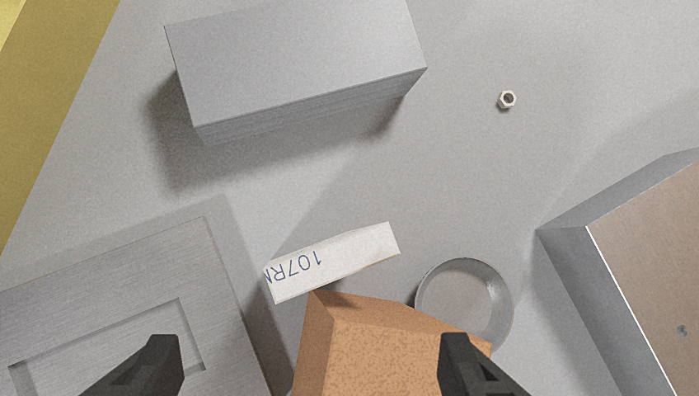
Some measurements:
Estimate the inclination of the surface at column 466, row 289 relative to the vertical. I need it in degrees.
90
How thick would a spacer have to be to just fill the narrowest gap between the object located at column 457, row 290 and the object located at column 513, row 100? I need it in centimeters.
9.5
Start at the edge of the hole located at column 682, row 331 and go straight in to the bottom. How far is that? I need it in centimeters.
0.3
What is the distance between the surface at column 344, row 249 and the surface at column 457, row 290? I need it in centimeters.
12.8
